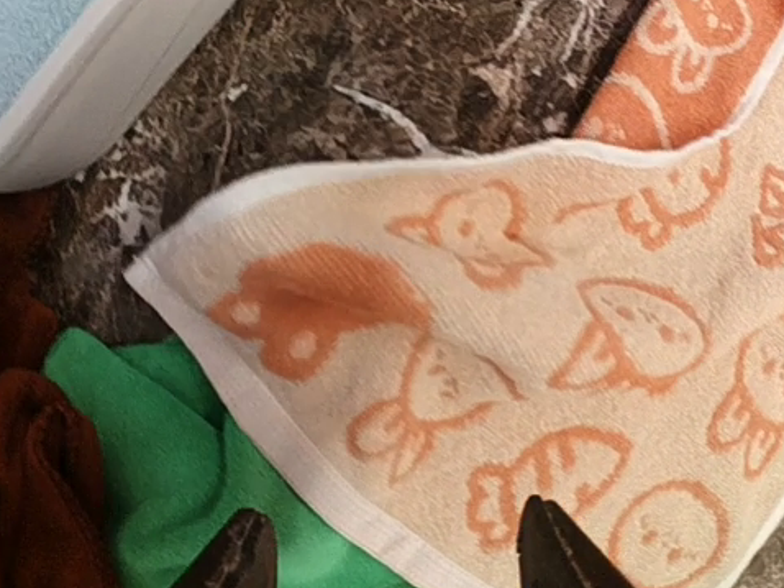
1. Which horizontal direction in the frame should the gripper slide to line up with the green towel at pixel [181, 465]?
left
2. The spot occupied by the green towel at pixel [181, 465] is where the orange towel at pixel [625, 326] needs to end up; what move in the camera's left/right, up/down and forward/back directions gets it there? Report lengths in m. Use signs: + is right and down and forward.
[-0.147, 0.039, -0.028]
